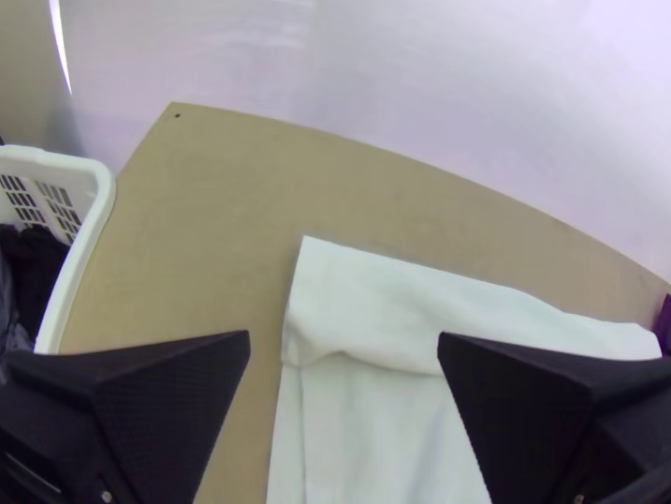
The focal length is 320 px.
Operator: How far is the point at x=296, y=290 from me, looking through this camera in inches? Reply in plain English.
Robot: Close to 9.4 inches.
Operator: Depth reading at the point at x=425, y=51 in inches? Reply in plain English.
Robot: It's roughly 14.7 inches from the lens.
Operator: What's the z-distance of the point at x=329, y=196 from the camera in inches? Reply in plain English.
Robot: Around 13.1 inches.
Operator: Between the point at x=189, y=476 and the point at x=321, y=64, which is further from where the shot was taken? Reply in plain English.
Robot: The more distant is the point at x=321, y=64.
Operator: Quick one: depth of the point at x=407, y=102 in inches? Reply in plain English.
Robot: It's 17.7 inches away.
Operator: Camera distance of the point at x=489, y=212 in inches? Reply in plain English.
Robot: About 15.2 inches from the camera.
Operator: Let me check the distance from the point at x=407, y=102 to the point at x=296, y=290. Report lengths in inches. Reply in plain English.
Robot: 14.3 inches or so.
